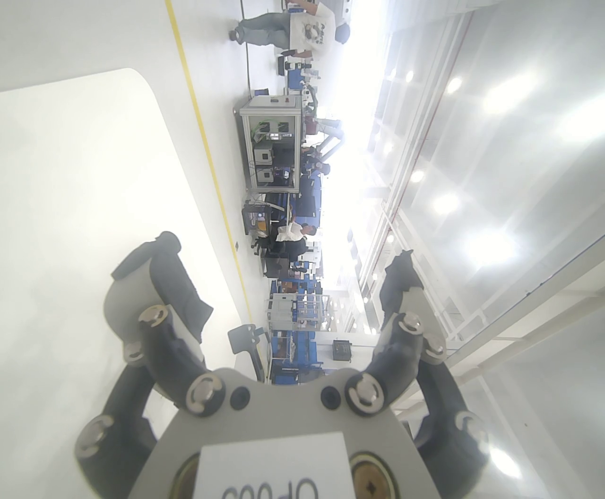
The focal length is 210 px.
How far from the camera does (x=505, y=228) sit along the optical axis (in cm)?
299.6

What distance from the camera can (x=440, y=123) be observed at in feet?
14.99

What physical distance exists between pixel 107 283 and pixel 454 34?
21.102ft

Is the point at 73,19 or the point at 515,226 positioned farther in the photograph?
the point at 515,226

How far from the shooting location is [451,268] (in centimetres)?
412.6

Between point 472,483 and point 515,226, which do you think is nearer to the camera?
point 472,483

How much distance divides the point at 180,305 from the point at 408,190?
6.58m

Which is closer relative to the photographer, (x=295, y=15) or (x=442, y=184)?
(x=295, y=15)

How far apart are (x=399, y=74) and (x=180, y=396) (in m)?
8.01

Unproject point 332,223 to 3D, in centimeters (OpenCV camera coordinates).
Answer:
(131.4, -77.6, 672.1)

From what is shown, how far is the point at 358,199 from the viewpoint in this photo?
21.774 feet

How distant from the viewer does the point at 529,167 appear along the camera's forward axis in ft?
9.12

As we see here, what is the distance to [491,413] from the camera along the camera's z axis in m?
3.64

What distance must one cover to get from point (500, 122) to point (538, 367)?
12.488ft

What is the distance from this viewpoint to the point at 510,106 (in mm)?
3009

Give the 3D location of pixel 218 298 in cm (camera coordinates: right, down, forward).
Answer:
(-22.8, 15.8, 65.8)

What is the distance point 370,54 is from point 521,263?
6475 mm

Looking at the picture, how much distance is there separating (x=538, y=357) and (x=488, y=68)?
15.208 feet

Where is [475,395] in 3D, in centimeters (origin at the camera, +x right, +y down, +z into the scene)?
(346.5, 276.2, 395.4)

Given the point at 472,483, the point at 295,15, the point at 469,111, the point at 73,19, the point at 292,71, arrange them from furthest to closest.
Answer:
the point at 292,71 > the point at 469,111 > the point at 295,15 > the point at 73,19 > the point at 472,483

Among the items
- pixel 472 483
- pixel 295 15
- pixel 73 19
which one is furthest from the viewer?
pixel 295 15

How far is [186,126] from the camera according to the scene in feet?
5.50

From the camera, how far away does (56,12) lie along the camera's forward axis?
2.454 feet
